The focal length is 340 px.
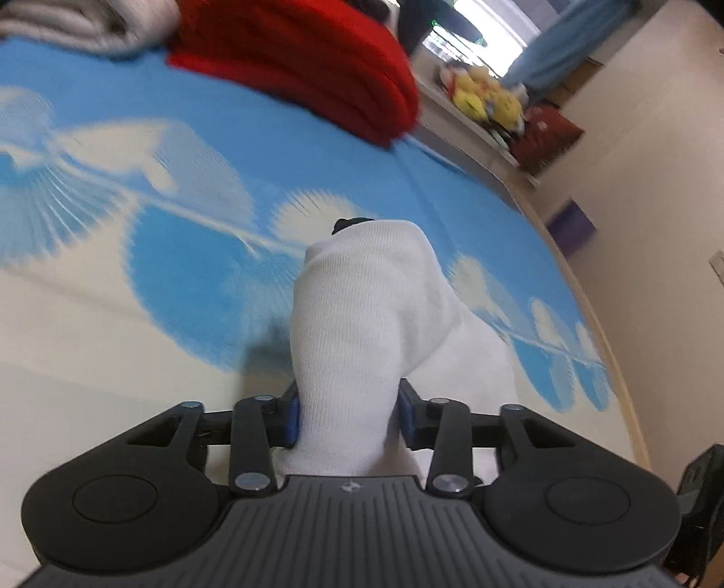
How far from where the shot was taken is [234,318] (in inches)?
10.96

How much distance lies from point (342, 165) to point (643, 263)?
4.362 ft

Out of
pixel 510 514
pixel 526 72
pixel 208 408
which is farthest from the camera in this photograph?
pixel 526 72

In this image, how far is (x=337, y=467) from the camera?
0.107 metres

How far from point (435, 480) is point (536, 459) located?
24mm

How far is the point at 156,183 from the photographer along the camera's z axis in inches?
11.92

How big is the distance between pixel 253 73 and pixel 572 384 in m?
0.934

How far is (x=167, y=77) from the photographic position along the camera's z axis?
1.408 ft

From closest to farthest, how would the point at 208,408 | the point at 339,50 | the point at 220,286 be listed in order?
the point at 208,408 < the point at 220,286 < the point at 339,50

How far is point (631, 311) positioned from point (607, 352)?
38.9 cm

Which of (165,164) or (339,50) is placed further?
(339,50)

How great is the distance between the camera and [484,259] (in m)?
0.685

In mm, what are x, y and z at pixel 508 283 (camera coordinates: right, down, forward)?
(338, -41, 693)

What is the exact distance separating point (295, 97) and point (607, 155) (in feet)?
4.840

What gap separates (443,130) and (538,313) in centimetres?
84.7

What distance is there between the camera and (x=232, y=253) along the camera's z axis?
1.041 ft

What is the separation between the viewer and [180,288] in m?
0.262

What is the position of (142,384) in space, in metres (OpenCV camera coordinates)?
(-0.148, 0.057, 0.196)

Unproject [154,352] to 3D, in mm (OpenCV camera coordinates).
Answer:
(-149, 37, 215)

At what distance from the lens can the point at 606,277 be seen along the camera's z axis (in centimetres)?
119.3

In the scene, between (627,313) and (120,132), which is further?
(627,313)

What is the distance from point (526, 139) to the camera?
129.3 cm

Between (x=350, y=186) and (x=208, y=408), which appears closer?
(x=208, y=408)
